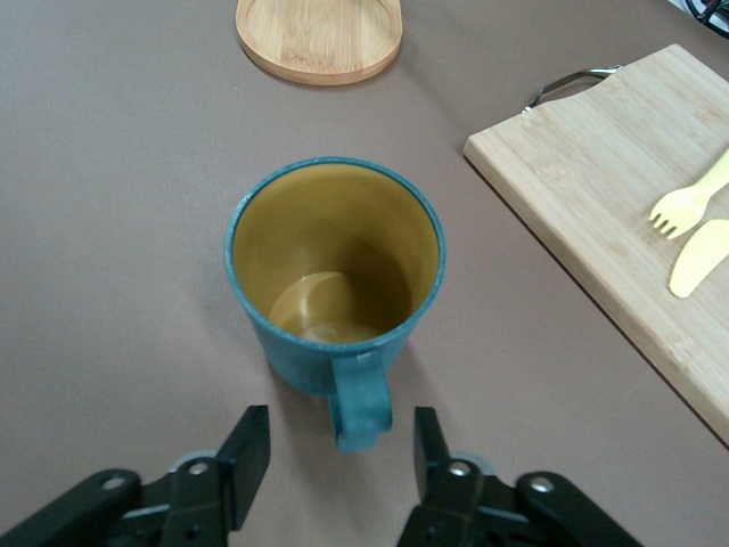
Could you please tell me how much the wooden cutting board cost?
Sorry, the photo can't tell me that.
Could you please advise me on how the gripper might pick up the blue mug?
I'd suggest closing the jaws gently around the handle that points toward the gripper and lifting it slowly while keeping it level.
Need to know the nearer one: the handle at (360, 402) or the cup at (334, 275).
the handle
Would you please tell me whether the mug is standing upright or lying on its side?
The mug is standing upright, with its open top facing up.
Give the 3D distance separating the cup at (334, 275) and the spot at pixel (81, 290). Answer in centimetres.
14.4 cm
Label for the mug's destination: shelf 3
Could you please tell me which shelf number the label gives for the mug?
The label says the mug should go on shelf 3.
